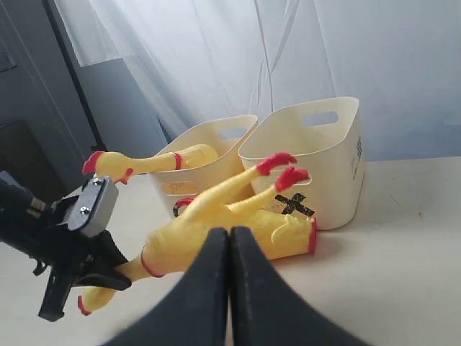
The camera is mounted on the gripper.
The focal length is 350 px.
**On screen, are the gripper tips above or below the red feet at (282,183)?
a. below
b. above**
a.

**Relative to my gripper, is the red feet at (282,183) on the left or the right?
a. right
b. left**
a.

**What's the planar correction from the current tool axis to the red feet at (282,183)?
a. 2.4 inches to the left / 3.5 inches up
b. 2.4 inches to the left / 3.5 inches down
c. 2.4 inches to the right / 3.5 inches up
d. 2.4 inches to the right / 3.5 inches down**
d.

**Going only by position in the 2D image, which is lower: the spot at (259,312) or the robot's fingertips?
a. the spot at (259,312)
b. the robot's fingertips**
a.

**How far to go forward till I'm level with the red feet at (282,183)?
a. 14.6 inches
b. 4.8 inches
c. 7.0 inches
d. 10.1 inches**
d.

